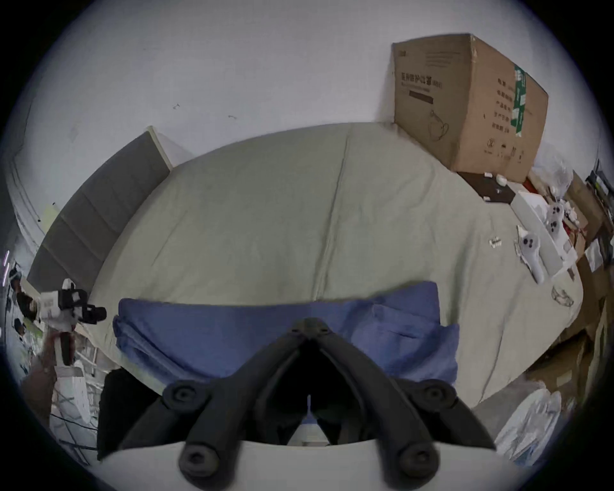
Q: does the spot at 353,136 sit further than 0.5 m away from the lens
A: yes
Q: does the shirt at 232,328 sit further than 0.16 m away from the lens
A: yes
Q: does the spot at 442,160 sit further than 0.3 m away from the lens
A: yes
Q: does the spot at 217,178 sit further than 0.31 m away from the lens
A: yes
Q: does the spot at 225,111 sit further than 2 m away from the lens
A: no
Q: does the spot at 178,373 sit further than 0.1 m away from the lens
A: yes
